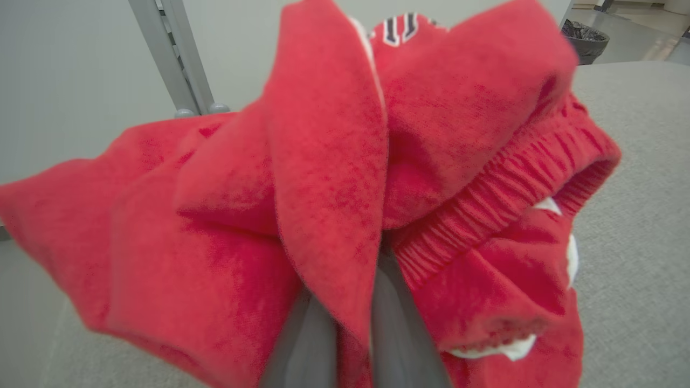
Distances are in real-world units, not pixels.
[INFO] d(the spot at <188, 62>, the spot at <88, 82>): 17 centimeters
[INFO] shallower of the spot at <98, 59> and the spot at <147, 113>: The spot at <98, 59>
[INFO] distant one of the spot at <390, 12>, the spot at <145, 32>: The spot at <390, 12>
[INFO] camera depth of the spot at <227, 32>: 47 centimeters
